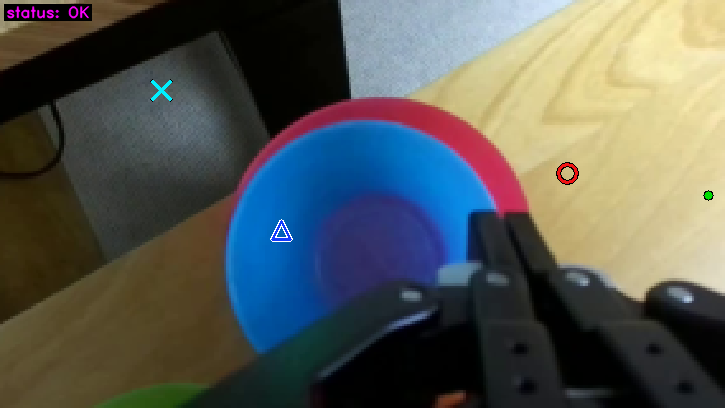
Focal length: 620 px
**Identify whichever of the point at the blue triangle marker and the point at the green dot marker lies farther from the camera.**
the point at the green dot marker

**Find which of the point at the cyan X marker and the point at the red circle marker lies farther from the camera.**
the point at the cyan X marker

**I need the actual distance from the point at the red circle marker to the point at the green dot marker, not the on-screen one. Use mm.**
about 66 millimetres

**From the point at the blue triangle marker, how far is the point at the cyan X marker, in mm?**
about 1096 millimetres

